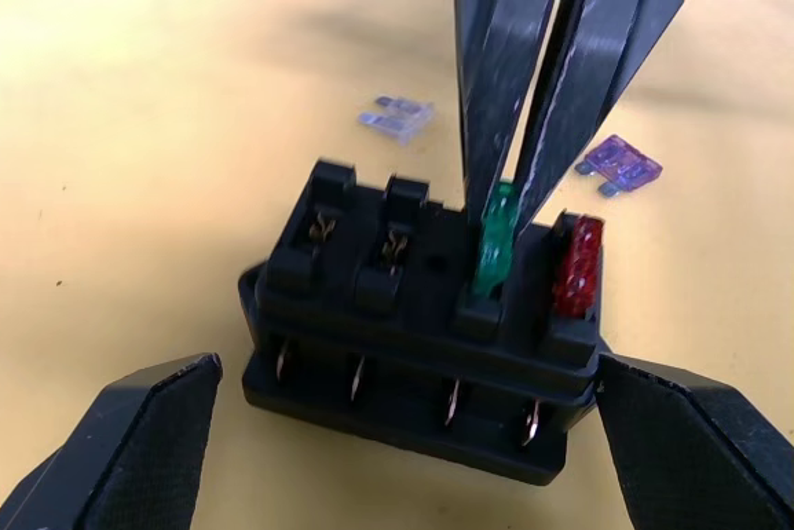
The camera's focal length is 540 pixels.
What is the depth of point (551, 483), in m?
0.111
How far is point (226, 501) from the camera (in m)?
0.104
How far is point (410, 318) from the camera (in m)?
0.098
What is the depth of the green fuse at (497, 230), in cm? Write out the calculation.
Actual size ≈ 2.2 cm
Edge pixels: (487, 297), (506, 179)
Apparent size = √((506 - 487)² + (297 - 179)²) = 120 px
Distance from the camera = focal length · actual size / apparent size = 540 · 2.2 / 120 = 9.9 cm
